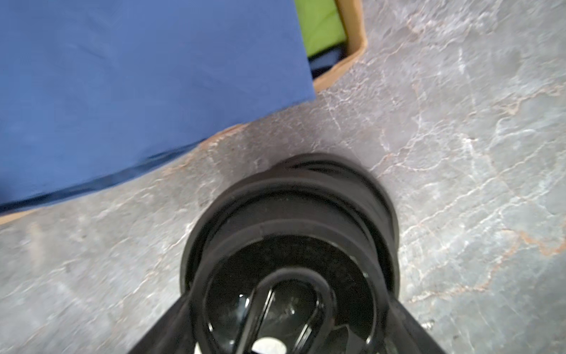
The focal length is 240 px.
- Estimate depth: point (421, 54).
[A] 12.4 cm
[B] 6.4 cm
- A
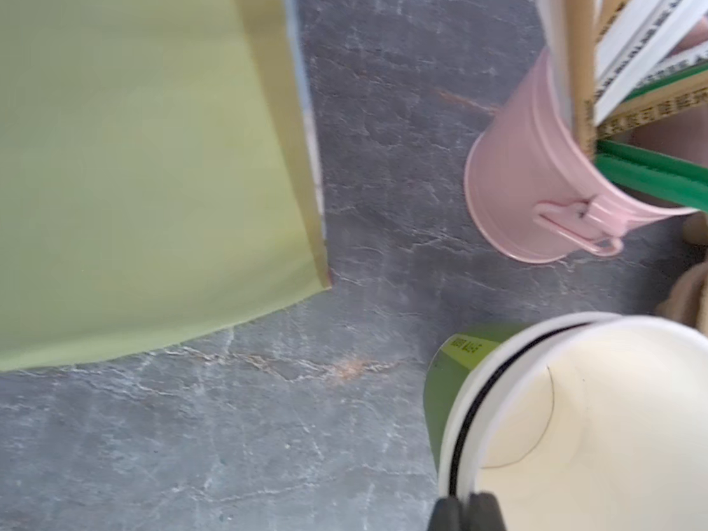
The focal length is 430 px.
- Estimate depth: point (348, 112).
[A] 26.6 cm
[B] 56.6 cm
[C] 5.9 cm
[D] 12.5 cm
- A
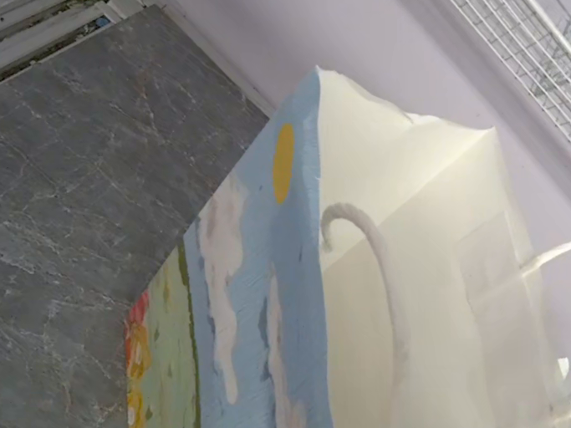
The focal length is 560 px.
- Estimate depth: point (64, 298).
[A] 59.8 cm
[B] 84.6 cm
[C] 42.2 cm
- C
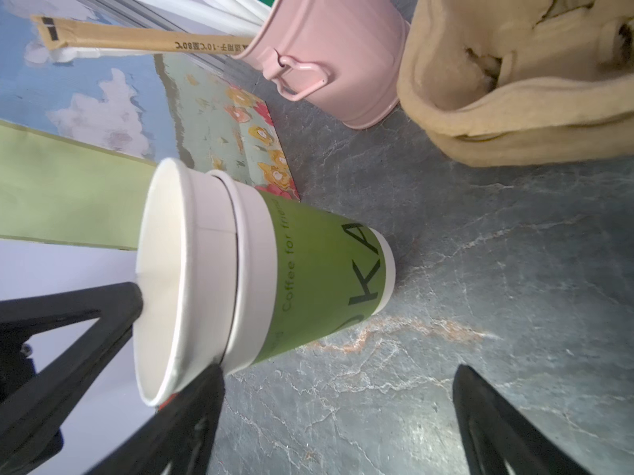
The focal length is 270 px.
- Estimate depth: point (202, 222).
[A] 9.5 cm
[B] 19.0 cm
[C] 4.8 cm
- A
